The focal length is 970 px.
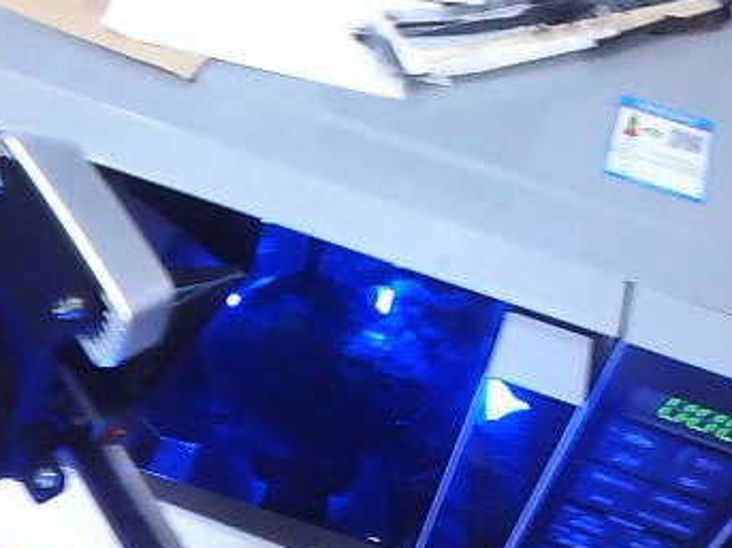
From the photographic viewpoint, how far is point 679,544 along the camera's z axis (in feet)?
1.419

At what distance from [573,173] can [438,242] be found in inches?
3.10

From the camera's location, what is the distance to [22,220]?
0.287 metres

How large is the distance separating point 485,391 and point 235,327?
0.442 feet

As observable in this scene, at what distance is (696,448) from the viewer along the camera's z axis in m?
0.386

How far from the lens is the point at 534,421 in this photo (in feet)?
1.163

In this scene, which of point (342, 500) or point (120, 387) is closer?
point (120, 387)

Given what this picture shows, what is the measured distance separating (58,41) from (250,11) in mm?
89

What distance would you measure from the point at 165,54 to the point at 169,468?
23.4 centimetres

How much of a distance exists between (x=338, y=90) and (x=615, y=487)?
21.0 centimetres

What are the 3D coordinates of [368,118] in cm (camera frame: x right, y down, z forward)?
(0.1, -6.7, 41.9)

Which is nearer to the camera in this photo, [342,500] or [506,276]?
[506,276]

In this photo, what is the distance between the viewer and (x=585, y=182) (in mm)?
414

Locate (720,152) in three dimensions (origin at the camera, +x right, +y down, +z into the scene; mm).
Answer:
(161, -55, 445)

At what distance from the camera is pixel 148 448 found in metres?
0.527

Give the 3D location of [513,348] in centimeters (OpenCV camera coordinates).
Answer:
(5.3, 2.7, 35.1)

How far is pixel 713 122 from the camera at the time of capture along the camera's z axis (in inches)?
18.13

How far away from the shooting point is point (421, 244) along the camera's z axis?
373 millimetres

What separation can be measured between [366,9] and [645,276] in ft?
0.634

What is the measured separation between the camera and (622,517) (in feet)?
1.412
